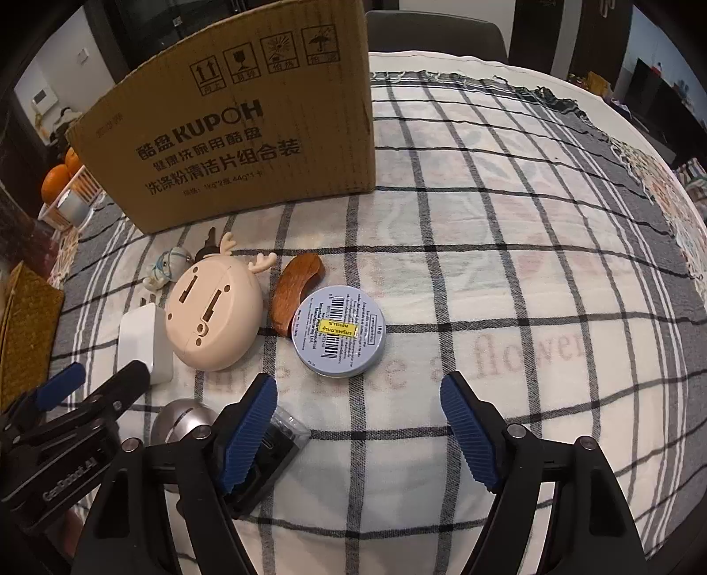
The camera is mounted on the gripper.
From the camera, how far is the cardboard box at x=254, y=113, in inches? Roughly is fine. roughly 5 inches
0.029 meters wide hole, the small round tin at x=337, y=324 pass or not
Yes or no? no
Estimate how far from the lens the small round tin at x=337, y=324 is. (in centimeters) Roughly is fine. roughly 14 centimeters
